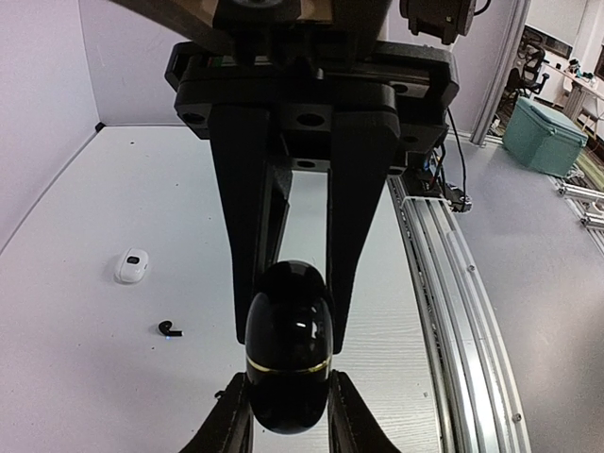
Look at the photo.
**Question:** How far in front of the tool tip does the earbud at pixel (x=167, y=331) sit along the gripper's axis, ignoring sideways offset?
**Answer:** About 205 mm.

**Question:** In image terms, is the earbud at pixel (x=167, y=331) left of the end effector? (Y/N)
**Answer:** Y.

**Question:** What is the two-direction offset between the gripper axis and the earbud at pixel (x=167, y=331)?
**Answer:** Left 155 mm; down 190 mm.

